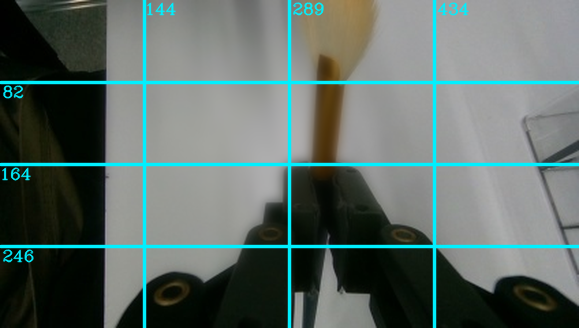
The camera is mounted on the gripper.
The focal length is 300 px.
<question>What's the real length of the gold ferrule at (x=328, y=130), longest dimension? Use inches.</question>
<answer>1.6 inches</answer>
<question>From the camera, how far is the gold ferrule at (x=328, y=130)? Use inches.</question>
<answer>3.6 inches</answer>
